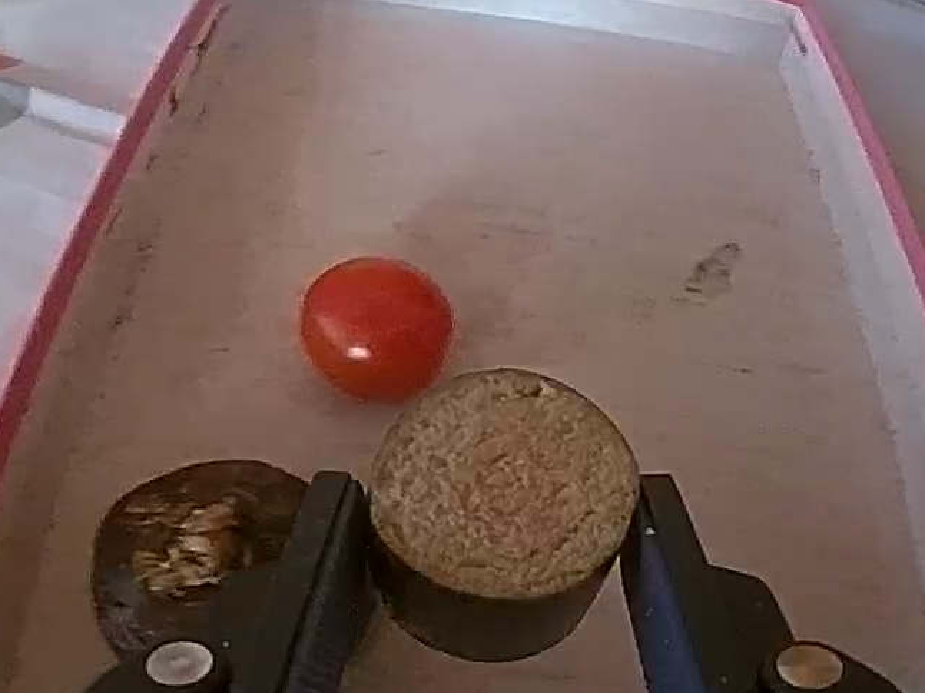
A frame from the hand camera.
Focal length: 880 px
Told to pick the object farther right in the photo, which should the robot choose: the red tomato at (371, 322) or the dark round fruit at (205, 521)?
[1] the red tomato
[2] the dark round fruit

1

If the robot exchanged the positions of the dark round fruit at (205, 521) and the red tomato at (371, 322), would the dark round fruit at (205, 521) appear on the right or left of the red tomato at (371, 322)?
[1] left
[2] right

2

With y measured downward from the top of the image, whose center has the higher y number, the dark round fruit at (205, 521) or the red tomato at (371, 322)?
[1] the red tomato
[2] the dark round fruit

2

